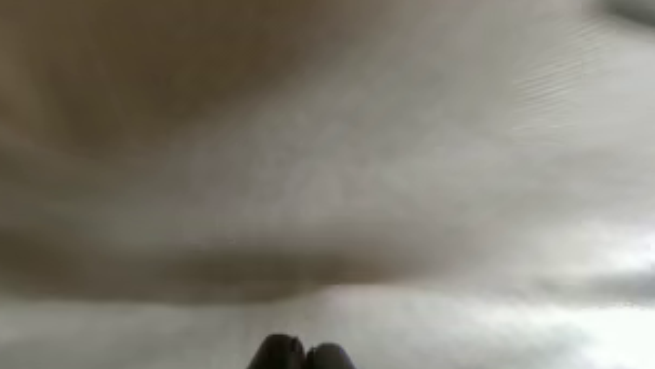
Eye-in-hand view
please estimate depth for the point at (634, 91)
11.9 cm
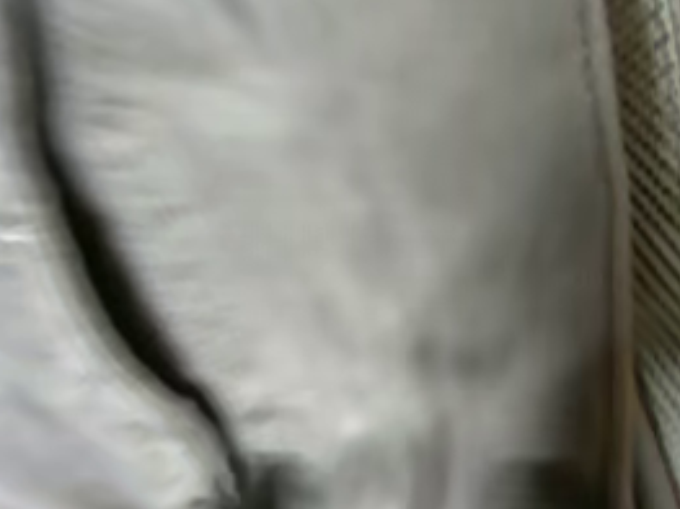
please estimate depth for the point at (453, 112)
11.9 cm
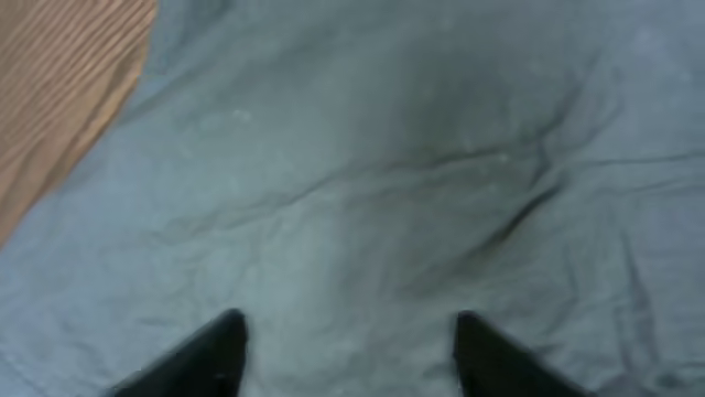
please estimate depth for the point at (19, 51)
21.5 cm
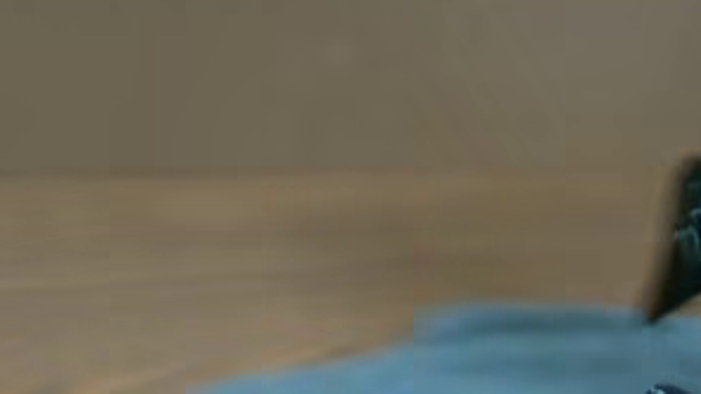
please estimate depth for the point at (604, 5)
80.2 cm
